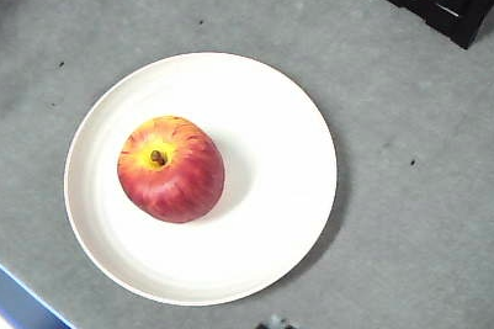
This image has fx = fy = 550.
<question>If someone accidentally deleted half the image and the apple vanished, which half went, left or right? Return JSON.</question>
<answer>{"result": "left"}</answer>
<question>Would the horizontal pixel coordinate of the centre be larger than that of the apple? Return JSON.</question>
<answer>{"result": "yes"}</answer>
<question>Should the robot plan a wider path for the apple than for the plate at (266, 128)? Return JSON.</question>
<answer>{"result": "no"}</answer>
